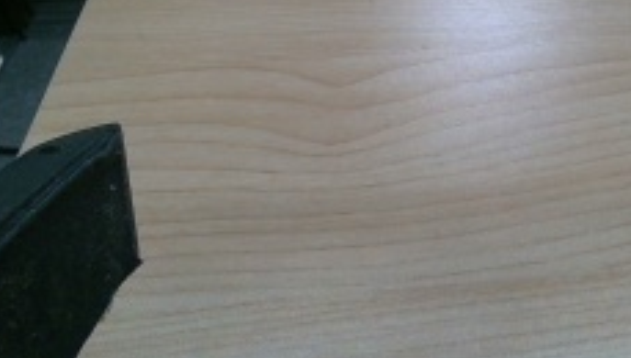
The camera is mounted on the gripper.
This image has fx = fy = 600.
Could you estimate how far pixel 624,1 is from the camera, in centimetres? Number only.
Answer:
23.0
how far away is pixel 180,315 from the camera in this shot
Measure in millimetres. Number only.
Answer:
162
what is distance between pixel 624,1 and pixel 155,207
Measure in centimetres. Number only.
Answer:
19.7
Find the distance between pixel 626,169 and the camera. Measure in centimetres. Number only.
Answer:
17.5
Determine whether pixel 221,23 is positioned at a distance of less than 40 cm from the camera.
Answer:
Yes
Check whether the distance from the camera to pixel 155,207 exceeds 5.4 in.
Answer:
Yes
